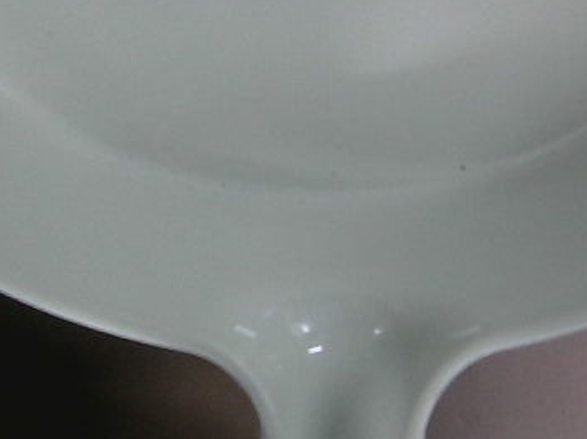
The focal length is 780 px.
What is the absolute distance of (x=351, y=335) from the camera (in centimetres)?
15.8

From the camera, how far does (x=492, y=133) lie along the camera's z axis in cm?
19.1

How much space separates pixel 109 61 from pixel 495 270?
0.10m

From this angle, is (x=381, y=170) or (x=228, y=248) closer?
(x=228, y=248)

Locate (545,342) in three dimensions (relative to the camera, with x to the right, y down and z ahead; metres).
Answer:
(0.077, 0.038, 0.238)

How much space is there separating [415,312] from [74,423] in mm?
136

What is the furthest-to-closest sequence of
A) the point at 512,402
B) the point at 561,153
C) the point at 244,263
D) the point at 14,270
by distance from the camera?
1. the point at 512,402
2. the point at 561,153
3. the point at 244,263
4. the point at 14,270

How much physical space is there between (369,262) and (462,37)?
0.195ft

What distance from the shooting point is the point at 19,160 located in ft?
0.56

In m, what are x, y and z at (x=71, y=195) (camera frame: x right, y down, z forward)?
(-0.049, -0.005, 0.170)

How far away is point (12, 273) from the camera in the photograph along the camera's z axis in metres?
0.14

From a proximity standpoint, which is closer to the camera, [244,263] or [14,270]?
[14,270]

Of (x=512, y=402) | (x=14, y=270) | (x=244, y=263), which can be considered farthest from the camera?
(x=512, y=402)

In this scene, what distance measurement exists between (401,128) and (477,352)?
64 mm

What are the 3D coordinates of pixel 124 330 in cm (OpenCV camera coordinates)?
(-3.2, 2.1, 14.5)

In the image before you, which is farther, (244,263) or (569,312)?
(244,263)

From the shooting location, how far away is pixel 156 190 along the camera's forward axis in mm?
184

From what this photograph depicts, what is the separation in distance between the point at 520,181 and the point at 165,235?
85mm

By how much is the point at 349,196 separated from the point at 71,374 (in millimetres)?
109

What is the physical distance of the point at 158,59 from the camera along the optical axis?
0.611ft

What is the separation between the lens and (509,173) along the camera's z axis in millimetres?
191

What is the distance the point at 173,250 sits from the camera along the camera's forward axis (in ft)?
0.55

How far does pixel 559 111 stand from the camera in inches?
7.48
